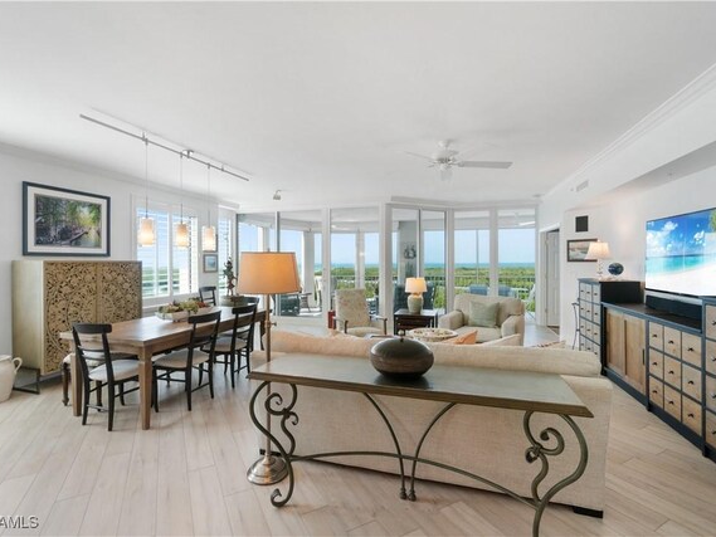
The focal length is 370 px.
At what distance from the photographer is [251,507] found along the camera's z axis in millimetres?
2085

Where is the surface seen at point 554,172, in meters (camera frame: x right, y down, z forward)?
(2.70, -1.32, 5.17)

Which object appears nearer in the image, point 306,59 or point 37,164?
point 306,59

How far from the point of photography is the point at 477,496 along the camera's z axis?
7.18ft

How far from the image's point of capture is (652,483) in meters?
2.29

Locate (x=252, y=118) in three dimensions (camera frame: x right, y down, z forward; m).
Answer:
(-0.92, -1.30, 3.22)

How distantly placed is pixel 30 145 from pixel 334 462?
4.39 m

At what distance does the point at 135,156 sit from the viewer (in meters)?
4.29

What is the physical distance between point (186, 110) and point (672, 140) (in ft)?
12.7

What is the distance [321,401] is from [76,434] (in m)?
2.07

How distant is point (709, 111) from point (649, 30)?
0.99 metres

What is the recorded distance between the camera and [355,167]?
16.3 feet

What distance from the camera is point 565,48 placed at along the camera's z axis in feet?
7.14

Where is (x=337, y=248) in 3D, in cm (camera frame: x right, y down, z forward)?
(-42, -41, 762)

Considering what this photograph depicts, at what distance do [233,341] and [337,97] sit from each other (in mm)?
2674

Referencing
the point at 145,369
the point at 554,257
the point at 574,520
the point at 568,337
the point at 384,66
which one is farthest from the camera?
the point at 554,257

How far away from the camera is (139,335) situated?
3.22 meters

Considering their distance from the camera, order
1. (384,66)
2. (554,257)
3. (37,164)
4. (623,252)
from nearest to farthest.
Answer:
1. (384,66)
2. (37,164)
3. (623,252)
4. (554,257)

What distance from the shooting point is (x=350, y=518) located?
6.55 ft

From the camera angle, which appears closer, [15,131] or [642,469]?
[642,469]

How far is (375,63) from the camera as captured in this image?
233cm

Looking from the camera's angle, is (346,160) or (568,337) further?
(568,337)

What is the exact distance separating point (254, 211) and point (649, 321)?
6.93 metres
